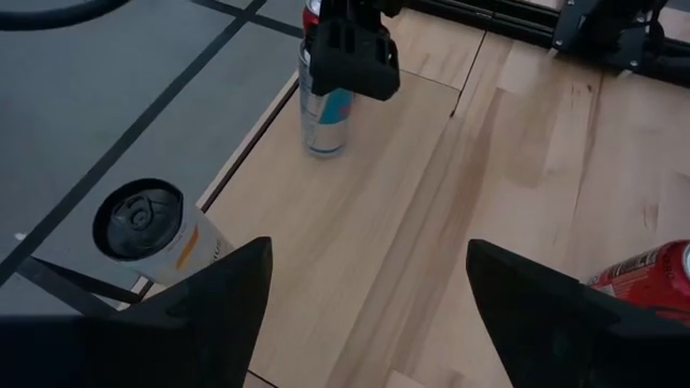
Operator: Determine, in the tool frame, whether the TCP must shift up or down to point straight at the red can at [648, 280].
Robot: Down
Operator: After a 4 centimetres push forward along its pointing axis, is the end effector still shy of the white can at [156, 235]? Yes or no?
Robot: Yes
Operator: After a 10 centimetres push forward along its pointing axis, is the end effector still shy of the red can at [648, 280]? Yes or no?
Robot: Yes
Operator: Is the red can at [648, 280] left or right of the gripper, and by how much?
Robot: 9.8 inches to the right
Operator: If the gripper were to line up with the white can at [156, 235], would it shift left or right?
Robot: Left
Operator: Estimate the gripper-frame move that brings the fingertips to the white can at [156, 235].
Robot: 4.8 inches to the left, 1.4 inches down, 3.4 inches forward
